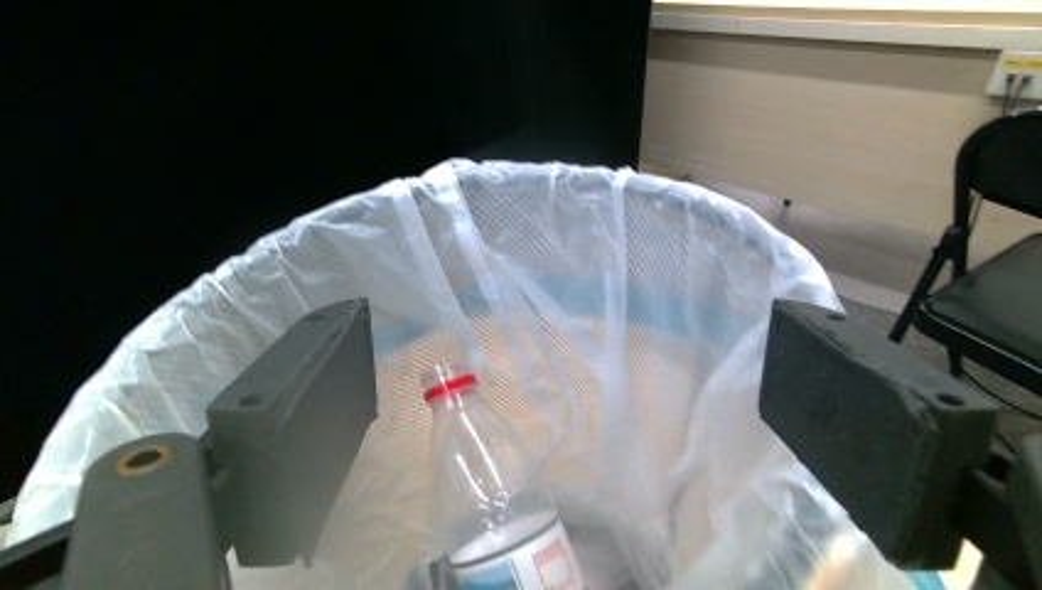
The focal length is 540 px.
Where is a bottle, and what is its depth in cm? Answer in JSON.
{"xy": [500, 537], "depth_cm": 27.5}
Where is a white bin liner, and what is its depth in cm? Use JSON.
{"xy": [588, 276], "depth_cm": 27.3}
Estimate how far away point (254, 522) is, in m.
0.068
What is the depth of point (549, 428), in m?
0.346
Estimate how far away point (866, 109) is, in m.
1.332
